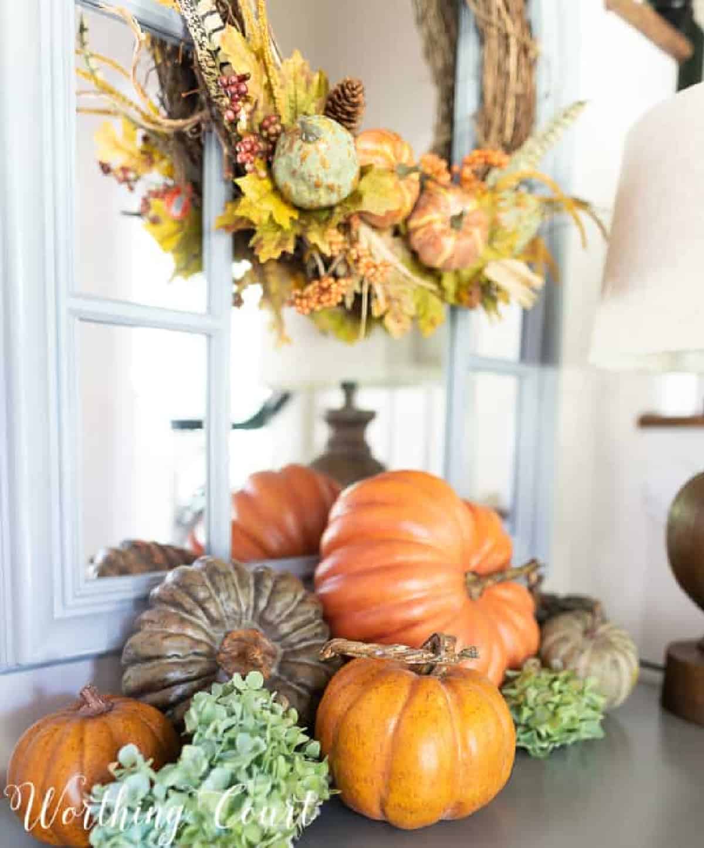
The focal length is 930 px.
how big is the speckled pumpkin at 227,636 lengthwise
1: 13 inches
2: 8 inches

2

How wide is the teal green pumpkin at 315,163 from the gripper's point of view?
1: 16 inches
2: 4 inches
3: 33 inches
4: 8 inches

2

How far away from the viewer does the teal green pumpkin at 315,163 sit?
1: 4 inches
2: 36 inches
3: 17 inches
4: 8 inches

2

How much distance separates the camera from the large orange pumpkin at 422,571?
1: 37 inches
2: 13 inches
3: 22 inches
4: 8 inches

1

